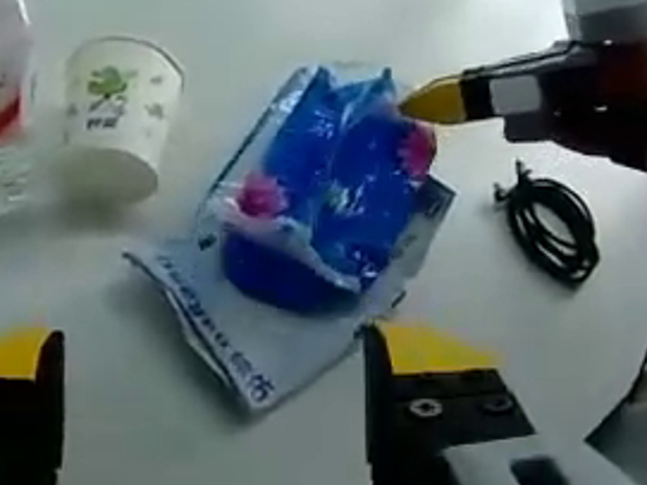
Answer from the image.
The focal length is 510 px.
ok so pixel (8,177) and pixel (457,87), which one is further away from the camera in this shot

pixel (457,87)

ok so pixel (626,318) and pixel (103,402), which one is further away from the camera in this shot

pixel (626,318)

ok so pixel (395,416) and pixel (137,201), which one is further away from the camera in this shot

pixel (137,201)

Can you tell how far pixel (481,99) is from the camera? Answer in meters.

0.275 m

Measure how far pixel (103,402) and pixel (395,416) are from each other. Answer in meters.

0.171 m

